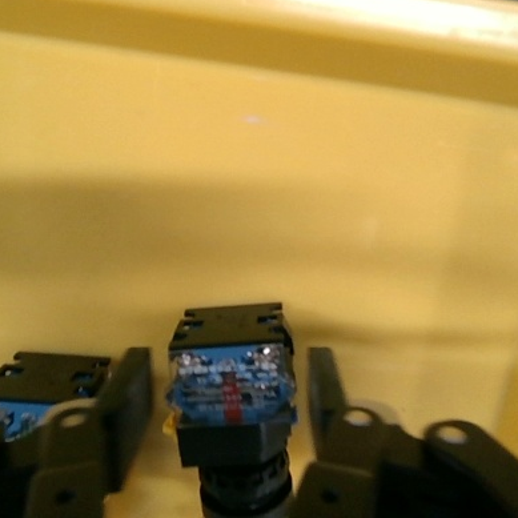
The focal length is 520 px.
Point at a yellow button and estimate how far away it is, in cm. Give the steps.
Location: (228, 392)
Edge pixels: (171, 415), (296, 408)
Size in pixels = sqrt((296 - 171)^2 + (415 - 408)^2) = 125 px
True size ≈ 3.4 cm
Distance = focal length * true size / size in pixels = 520 * 3.4 / 125 = 14.1 cm
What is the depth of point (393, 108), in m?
0.157
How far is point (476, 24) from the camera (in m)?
0.128
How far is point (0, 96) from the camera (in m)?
0.159
